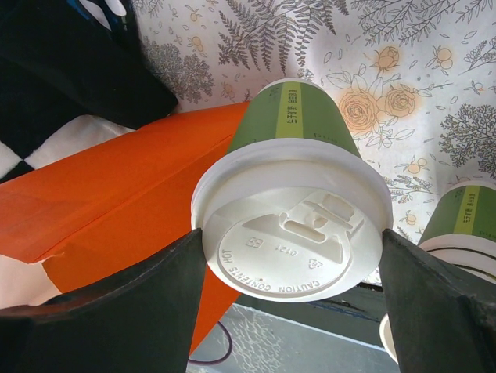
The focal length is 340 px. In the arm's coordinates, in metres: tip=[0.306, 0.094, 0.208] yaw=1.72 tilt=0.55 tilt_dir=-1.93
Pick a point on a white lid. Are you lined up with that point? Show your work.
White lid: pixel (292, 207)
Going straight down, the gripper lands at: (292, 233)
Gap right in the picture ≈ 0.006 m
Gap up in the picture ≈ 0.024 m
Picture right, in the arm's axes = (cos(yaw), sin(yaw)) = (cos(1.72), sin(1.72)) = (-0.149, 0.989)
Picture up, in the arm's axes = (-sin(yaw), cos(yaw)) = (-0.989, -0.149)
Move = gap right · picture right + gap up · picture up = 0.006 · (-0.149, 0.989) + 0.024 · (-0.989, -0.149) = (-0.025, 0.002) m
Target = tip + move = (0.306, 0.094) + (-0.025, 0.002) = (0.281, 0.096) m
Distance to move = √((-0.025)² + 0.002²) = 0.025 m
Lined up (within 0.02 m)? 0.025 ≥ 0.02, so no
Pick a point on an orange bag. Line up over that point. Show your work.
Orange bag: pixel (91, 211)
Going straight down, the gripper lands at: (292, 233)
Gap right in the picture ≈ -0.123 m
Gap up in the picture ≈ -0.021 m (measured in the arm's xy plane; from this camera angle, the point appears above the landing spot)
Picture right, in the arm's axes = (cos(yaw), sin(yaw)) = (cos(1.72), sin(1.72)) = (-0.149, 0.989)
Picture up, in the arm's axes = (-sin(yaw), cos(yaw)) = (-0.989, -0.149)
Move = gap right · picture right + gap up · picture up = -0.123 · (-0.149, 0.989) + (-0.021) · (-0.989, -0.149) = (0.039, -0.119) m
Target = tip + move = (0.306, 0.094) + (0.039, -0.119) = (0.345, -0.025) m
Distance to move = √(0.039² + (-0.119)²) = 0.125 m
Lined up before moving (within 0.02 m)? 0.125 ≥ 0.02, so no
